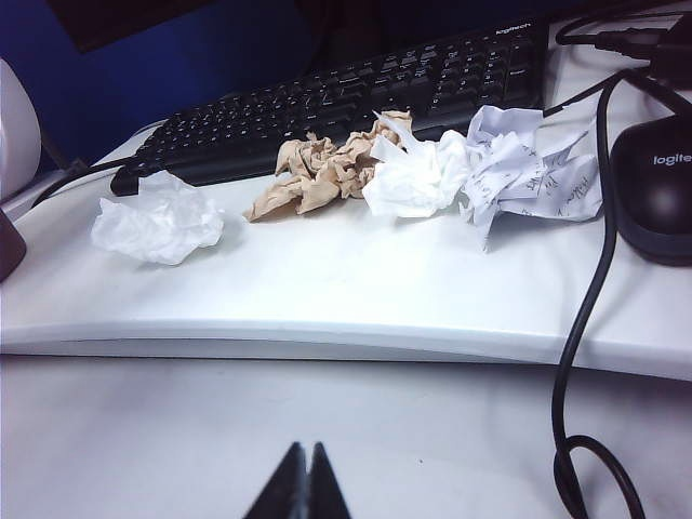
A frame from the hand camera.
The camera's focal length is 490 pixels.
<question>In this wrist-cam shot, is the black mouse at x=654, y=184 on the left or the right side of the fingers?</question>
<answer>The answer is right.</answer>
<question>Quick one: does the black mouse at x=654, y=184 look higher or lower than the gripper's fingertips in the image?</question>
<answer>In the image, the black mouse at x=654, y=184 appears higher than the gripper's fingertips.</answer>
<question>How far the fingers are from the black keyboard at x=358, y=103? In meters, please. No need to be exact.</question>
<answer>0.37 meters in a straight line.</answer>
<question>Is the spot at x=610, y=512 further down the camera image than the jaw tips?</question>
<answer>Yes.</answer>
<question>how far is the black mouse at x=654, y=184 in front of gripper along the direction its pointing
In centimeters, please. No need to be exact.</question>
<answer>About 13 centimeters.</answer>
